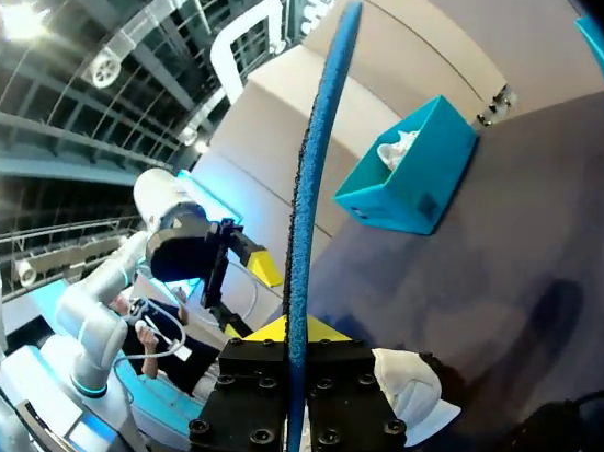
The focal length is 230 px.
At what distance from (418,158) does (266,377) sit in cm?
43.6

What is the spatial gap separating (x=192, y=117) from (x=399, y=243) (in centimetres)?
627.0

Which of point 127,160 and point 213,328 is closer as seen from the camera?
point 213,328

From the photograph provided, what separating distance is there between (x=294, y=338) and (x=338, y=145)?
173.5 cm

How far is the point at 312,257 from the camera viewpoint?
215.0cm

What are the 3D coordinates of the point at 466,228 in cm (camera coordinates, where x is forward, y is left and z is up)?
(31.9, -27.8, -0.2)

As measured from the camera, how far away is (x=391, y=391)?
0.144 metres

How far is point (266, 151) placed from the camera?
1.825m

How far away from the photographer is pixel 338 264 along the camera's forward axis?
72.4 cm

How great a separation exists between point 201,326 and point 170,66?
16.207 ft

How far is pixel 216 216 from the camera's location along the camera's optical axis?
5.443 feet

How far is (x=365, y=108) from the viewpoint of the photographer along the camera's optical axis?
1778mm

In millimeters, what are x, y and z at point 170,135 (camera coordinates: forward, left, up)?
(5266, 3602, 2536)

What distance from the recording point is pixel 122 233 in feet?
17.911

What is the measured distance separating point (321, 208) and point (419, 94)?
140.0cm

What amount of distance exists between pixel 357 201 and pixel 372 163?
26.9 cm

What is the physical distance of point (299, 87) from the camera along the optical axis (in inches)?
64.03

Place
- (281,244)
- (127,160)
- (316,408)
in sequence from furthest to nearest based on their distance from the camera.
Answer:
1. (127,160)
2. (281,244)
3. (316,408)

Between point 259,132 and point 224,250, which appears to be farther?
point 259,132

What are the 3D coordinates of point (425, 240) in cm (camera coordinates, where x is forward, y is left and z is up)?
(40.6, -24.3, -2.7)

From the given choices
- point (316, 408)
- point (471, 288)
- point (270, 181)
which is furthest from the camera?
point (270, 181)

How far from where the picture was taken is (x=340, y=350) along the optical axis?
76 millimetres

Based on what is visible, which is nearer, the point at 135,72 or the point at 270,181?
the point at 270,181
